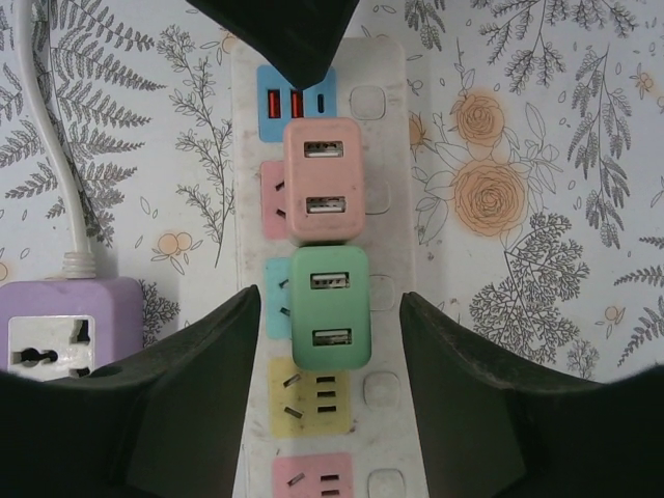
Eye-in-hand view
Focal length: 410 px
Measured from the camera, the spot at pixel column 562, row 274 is twenty-two centimetres away.
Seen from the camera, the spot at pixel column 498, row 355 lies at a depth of nine centimetres.
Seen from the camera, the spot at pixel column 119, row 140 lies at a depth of twenty centimetres.
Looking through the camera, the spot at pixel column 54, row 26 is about twenty centimetres away.
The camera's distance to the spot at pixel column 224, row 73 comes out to twenty centimetres.
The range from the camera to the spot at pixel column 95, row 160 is twenty centimetres.
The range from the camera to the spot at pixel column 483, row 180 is twenty-one centimetres.
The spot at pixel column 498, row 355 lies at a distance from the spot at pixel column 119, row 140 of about twenty centimetres.
